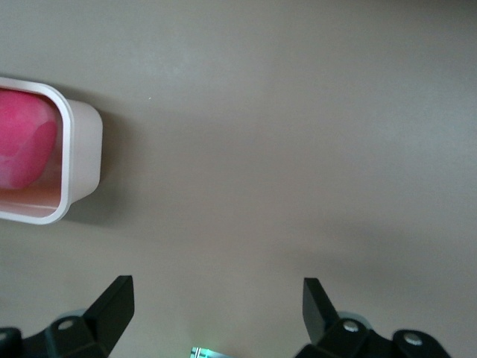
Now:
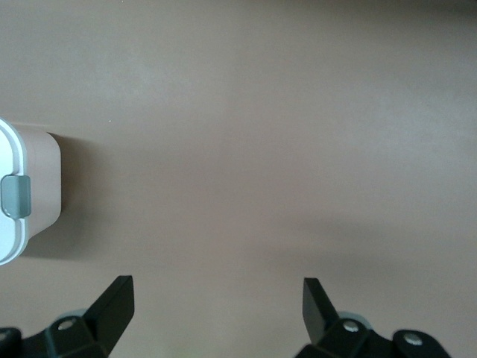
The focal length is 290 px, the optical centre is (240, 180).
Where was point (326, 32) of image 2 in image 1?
[375, 17]
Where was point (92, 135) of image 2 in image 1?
[132, 111]
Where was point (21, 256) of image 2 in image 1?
[62, 219]
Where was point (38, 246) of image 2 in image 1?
[77, 211]
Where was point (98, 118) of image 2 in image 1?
[139, 95]
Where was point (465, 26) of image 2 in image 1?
out of view
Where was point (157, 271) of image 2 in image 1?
[184, 247]
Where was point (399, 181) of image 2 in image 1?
[439, 179]
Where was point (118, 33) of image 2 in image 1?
[164, 11]
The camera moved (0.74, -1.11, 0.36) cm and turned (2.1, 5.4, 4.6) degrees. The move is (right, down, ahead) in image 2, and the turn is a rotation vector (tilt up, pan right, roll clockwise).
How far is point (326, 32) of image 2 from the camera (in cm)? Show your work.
In image 1: (375, 17)
Lens distortion: small
Without the rotation = (375, 17) rotated by (-2.1, -5.4, -4.6) degrees = (329, 28)
Shift in y = 28 - 32 = -4 px, too small to triangulate
Depth by eye: about 53.3 cm
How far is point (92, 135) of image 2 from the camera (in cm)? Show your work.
In image 1: (132, 111)
Lens distortion: small
Without the rotation = (132, 111) rotated by (-2.1, -5.4, -4.6) degrees = (96, 130)
Shift in y = 130 - 135 = -5 px, too small to triangulate
Depth by eye: about 56.0 cm
